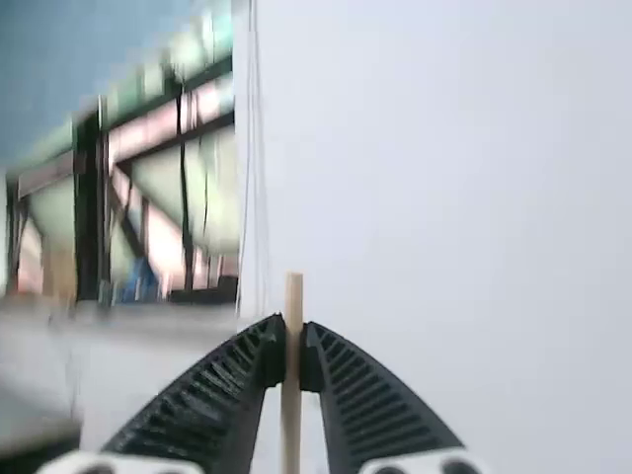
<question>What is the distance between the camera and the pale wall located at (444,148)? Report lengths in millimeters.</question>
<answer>Approximately 518 millimeters.</answer>
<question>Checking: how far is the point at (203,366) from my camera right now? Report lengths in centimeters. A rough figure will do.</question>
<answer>The depth is 10 centimeters.</answer>
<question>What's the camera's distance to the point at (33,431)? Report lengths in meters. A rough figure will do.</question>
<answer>It's about 1.00 meters away.</answer>
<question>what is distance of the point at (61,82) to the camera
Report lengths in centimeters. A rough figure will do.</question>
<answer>Close to 148 centimeters.</answer>
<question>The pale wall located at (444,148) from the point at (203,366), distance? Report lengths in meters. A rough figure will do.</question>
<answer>Best guess: 0.47 meters.</answer>
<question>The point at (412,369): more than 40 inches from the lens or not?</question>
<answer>no</answer>
